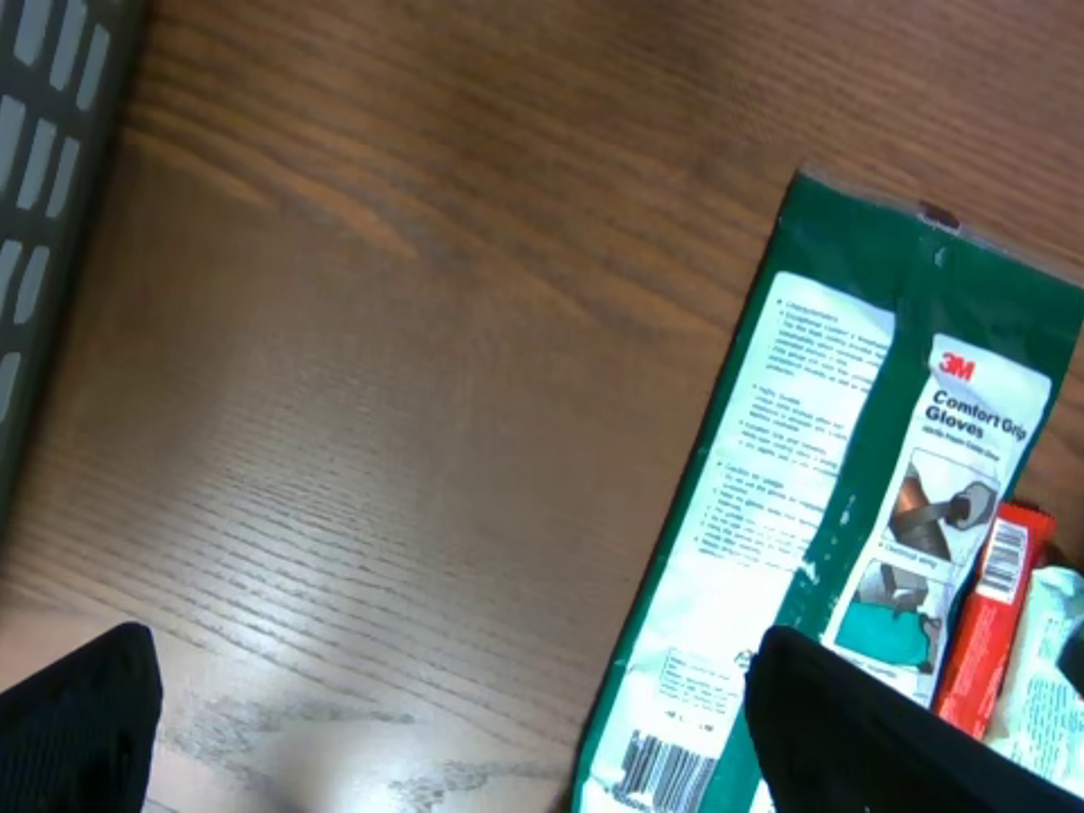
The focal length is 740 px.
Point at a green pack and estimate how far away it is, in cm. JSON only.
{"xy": [897, 362], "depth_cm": 29.0}
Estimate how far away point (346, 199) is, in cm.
28.8
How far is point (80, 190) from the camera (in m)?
0.259
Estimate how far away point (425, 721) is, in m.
0.310
